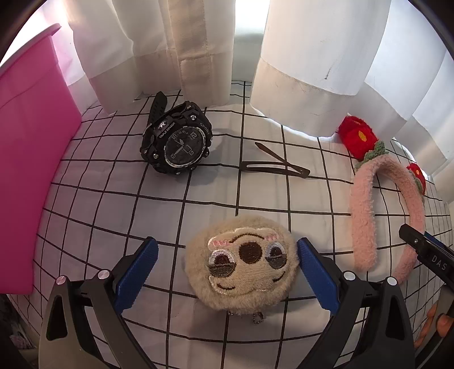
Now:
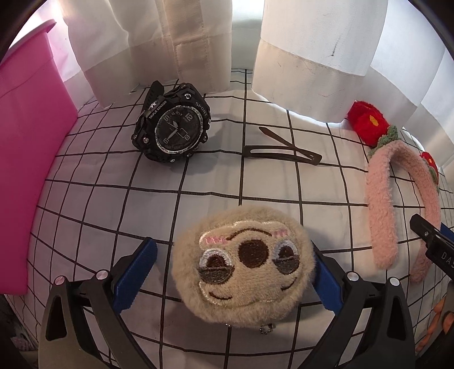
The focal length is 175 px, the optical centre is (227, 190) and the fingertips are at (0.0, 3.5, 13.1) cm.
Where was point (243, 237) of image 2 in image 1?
[242, 240]
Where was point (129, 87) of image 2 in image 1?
[133, 96]
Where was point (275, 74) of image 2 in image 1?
[272, 94]
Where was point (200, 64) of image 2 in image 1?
[203, 80]
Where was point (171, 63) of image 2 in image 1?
[175, 76]
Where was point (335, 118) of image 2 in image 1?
[325, 133]
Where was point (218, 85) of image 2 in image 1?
[219, 100]
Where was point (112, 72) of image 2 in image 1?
[118, 81]
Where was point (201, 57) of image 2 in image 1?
[203, 74]
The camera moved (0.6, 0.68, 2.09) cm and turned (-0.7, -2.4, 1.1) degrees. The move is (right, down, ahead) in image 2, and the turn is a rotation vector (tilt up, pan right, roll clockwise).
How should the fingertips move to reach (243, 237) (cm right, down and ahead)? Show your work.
Same point in image 1: (242, 240)
Lens distortion: small
With the camera's turn undone = (242, 240) rotated by (0.7, 2.4, -1.1) degrees = (250, 238)
Shift in x = 250 - 243 = 7 px, too small to triangulate
Depth ≈ 7.5 cm
Right of the camera = (x - centre x) · depth / focal length = (243 - 227) · 7.5 / 175 = 0.7 cm
Down from the camera = (y - centre y) · depth / focal length = (237 - 190) · 7.5 / 175 = 2.0 cm
From the fingertips = (right, down, depth) - fingertips = (0.7, 2.0, 7.5) - (0.0, 3.5, 13.1) = (0.7, -1.5, -5.6) cm
Between the fingers? no
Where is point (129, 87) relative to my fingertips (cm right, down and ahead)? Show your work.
Same point in image 1: (133, 96)
Lens distortion: too large to triangulate
Depth ≈ 19.2 cm
Right of the camera ≈ -14.2 cm
Down from the camera ≈ -14.9 cm
From the fingertips = (right, down, depth) - fingertips = (-14.2, -14.9, 19.2) - (0.0, 3.5, 13.1) = (-14.2, -18.4, 6.1) cm
Between the fingers? no
